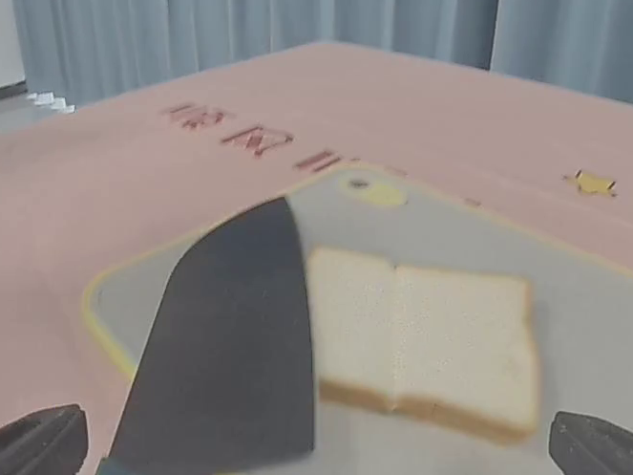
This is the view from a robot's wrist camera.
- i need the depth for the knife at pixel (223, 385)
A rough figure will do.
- 16 cm
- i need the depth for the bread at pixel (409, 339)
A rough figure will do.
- 18 cm
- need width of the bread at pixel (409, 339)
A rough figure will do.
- 8 cm
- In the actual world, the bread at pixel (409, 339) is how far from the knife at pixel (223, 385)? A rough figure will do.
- 7 cm
